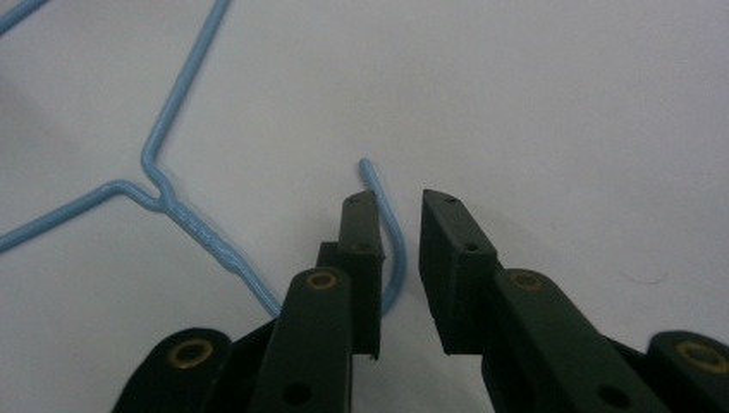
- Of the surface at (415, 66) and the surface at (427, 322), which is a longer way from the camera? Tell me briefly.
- The surface at (415, 66).
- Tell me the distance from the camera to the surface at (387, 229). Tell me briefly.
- Maybe 12.5 centimetres.
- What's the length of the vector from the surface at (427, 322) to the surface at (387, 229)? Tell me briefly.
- About 3.2 centimetres.
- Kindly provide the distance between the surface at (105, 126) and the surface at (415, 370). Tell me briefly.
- Roughly 14.1 centimetres.
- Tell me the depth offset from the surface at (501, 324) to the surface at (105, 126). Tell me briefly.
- By about 7.5 centimetres.
